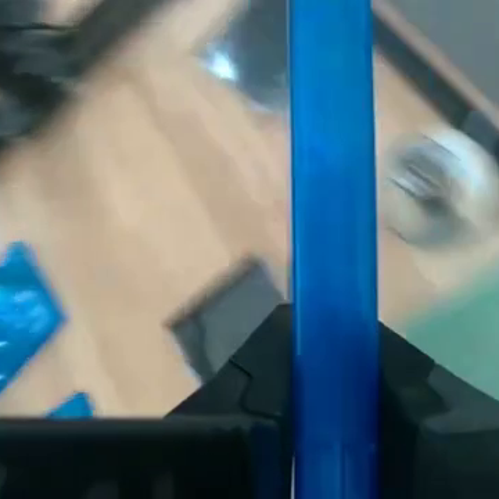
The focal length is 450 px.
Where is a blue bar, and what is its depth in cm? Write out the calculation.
Pixel: (330, 22)
Edge pixels: (292, 249), (376, 248)
Size in pixels = sqrt((376 - 292)^2 + (249 - 248)^2) = 84 px
Real size ≈ 1.4 cm
Depth = focal length * real size / size in pixels = 450 * 1.4 / 84 = 7.5 cm
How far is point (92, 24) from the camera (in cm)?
58.7
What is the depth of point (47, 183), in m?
0.576
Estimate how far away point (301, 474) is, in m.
0.071
